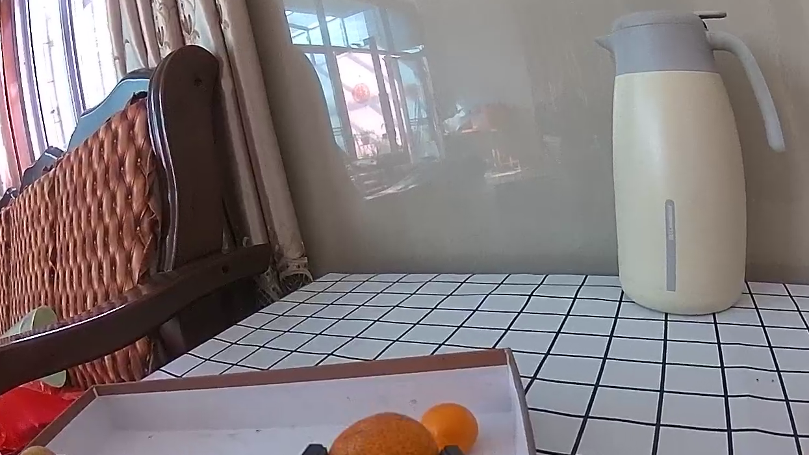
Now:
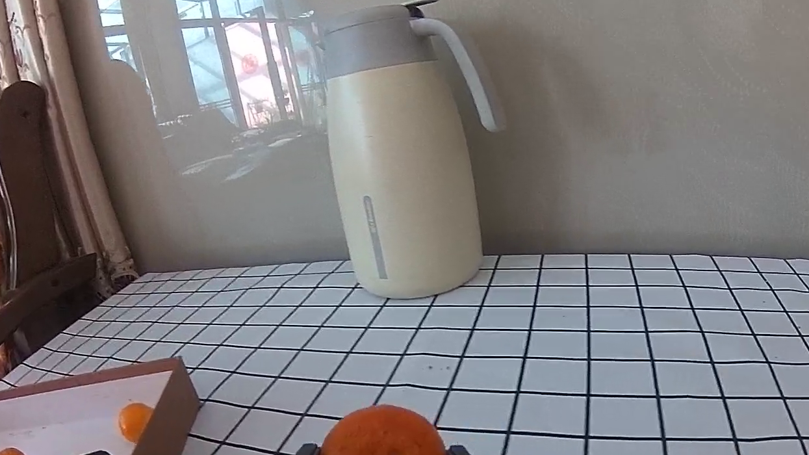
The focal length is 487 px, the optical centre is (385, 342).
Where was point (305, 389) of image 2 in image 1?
[641, 399]
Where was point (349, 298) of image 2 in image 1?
[622, 310]
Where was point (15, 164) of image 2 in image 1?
[183, 133]
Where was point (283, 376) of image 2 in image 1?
[603, 385]
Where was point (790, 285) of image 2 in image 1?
out of view
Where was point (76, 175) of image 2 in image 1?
[251, 157]
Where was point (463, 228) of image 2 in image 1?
[741, 247]
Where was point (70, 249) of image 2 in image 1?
[232, 239]
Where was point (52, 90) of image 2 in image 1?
[229, 61]
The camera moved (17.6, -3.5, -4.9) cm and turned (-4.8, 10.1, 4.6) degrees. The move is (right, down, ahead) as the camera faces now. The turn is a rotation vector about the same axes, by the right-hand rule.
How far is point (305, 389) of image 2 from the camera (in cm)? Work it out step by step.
In image 1: (641, 399)
Lens distortion: too large to triangulate
Estimated depth ~ 36.3 cm
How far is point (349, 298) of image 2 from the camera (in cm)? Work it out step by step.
In image 1: (622, 310)
Lens distortion: too large to triangulate
Estimated depth ~ 48.8 cm
